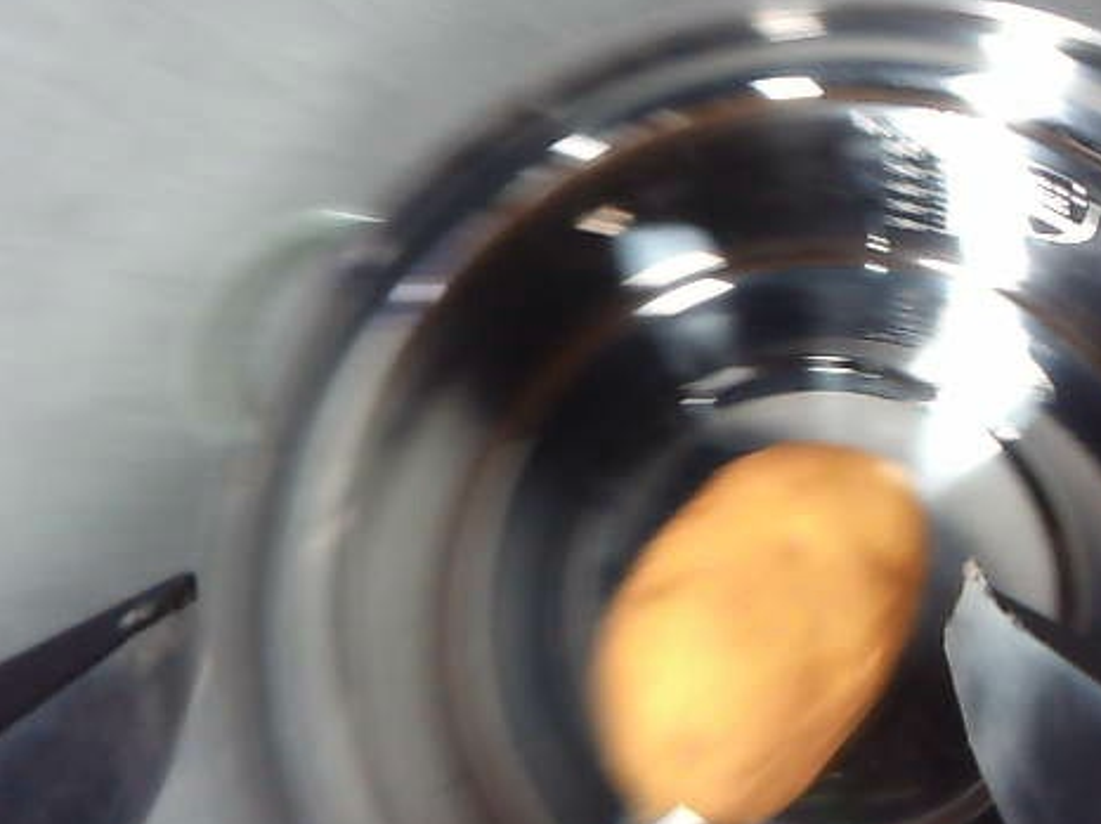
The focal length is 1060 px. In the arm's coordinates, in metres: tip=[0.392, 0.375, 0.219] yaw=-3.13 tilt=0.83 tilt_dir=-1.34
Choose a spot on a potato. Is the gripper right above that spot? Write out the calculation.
Potato: pixel (761, 633)
Spot straight below the gripper: (684, 719)
Gap right in the picture ≈ 0.017 m
Gap up in the picture ≈ 0.015 m
Picture right, in the arm's axes = (cos(yaw), sin(yaw)) = (cos(-3.13), sin(-3.13)) = (-1.000, -0.012)
Picture up, in the arm's axes = (-sin(yaw), cos(yaw)) = (0.012, -1.000)
Move = gap right * picture right + gap up * picture up = 0.017 * (-1.000, -0.012) + 0.015 * (0.012, -1.000) = (-0.017, -0.015) m
Target = tip + move = (0.392, 0.375) + (-0.017, -0.015) = (0.375, 0.360) m
Length of the move = sqrt((-0.017)^2 + (-0.015)^2) = 0.023 m
Lined up (within 0.02 m)? 0.023 >= 0.02, so no
